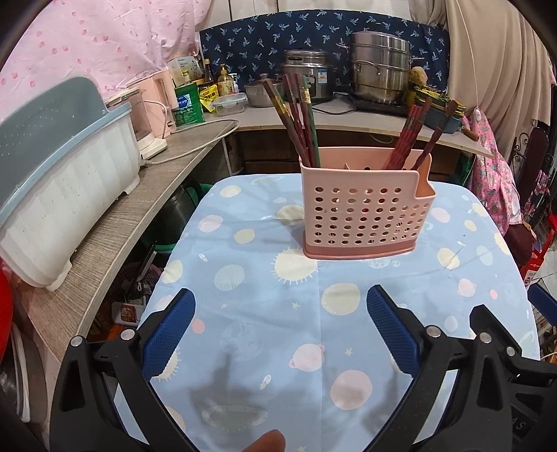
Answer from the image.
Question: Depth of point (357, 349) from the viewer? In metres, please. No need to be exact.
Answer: 0.21

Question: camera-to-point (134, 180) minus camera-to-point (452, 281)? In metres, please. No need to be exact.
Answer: 0.16

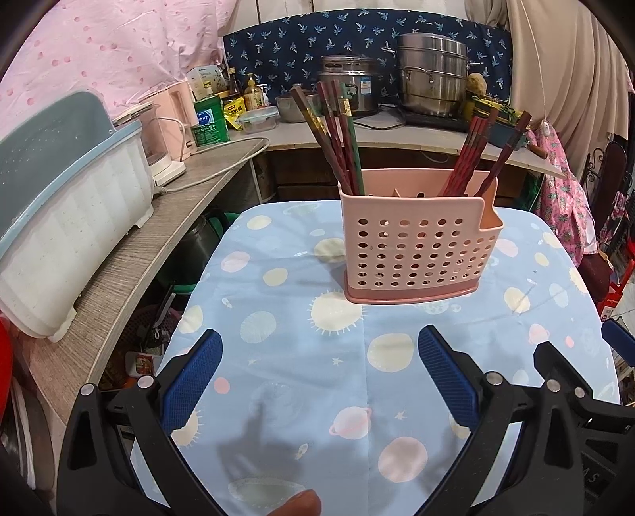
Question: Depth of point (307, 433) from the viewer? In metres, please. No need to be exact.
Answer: 0.19

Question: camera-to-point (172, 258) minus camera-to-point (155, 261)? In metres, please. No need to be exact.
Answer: 0.27

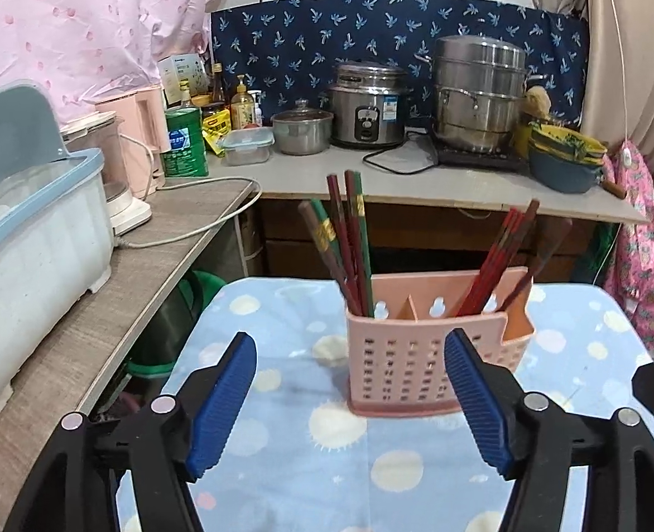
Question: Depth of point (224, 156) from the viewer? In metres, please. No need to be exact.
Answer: 0.99

